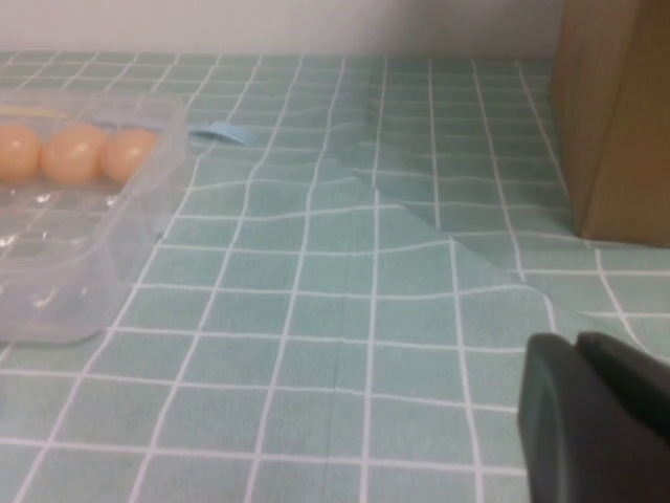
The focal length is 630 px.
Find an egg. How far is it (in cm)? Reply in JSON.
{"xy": [70, 154], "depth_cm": 42.4}
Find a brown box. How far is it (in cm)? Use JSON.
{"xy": [610, 84], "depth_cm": 35.3}
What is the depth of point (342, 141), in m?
0.514
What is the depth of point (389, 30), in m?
0.654
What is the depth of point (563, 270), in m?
0.376
